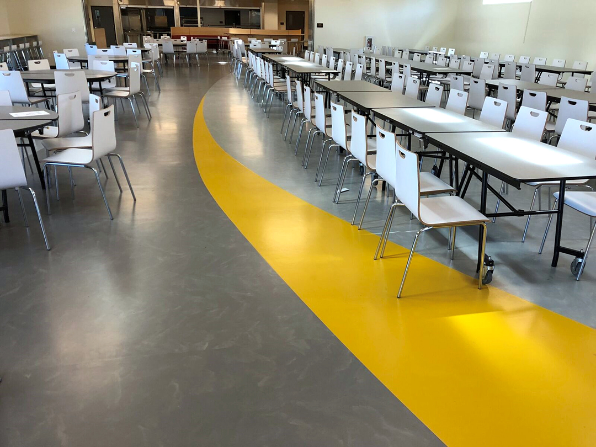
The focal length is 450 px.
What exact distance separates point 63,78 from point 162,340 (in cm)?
487

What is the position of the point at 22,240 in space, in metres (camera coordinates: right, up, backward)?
(-2.12, -0.13, -3.47)

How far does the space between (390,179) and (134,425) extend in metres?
2.21

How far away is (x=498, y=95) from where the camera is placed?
615 cm

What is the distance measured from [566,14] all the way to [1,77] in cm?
1184

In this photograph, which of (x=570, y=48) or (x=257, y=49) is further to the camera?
(x=257, y=49)

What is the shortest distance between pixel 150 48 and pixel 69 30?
5.21 metres

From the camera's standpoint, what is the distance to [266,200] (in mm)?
4367

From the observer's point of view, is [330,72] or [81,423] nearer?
[81,423]

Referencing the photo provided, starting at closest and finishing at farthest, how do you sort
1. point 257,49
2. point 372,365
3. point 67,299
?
point 372,365 < point 67,299 < point 257,49

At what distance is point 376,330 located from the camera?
8.42 feet

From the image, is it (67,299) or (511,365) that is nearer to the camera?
(511,365)

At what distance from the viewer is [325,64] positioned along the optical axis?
987cm

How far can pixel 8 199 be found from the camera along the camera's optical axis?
4.22 metres

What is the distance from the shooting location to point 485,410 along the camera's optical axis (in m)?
2.04

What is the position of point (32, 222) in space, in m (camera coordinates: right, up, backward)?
(-2.23, 0.01, -3.78)

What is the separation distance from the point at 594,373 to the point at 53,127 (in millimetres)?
5298

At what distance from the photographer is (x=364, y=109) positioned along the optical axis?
15.0 ft

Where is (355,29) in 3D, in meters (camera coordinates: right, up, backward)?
(2.09, 7.09, -16.47)

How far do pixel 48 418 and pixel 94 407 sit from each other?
7.3 inches

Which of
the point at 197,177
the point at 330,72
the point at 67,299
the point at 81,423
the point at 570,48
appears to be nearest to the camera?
the point at 81,423

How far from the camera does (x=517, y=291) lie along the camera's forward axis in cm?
297

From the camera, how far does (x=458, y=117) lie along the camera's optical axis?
414 cm
